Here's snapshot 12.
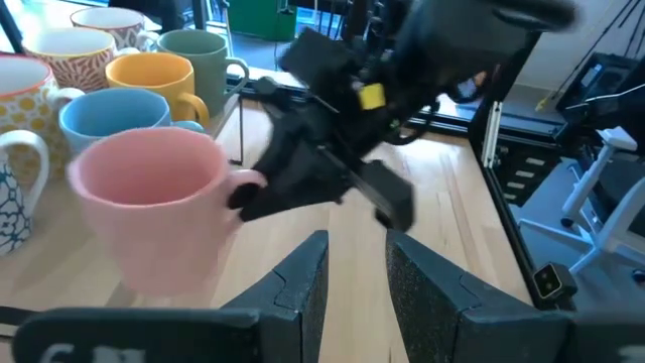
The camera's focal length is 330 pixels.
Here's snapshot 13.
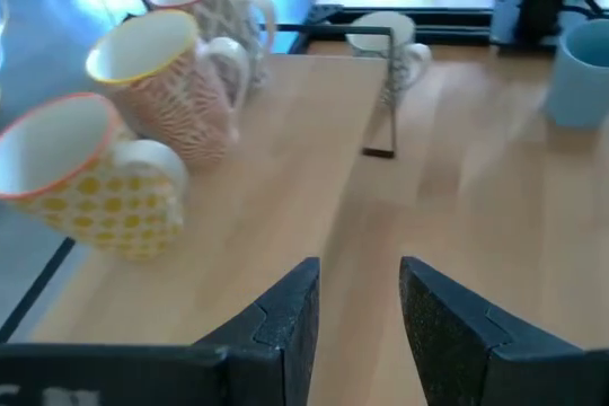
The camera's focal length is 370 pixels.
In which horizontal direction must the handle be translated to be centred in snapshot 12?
Right.
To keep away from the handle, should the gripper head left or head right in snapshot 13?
Left.
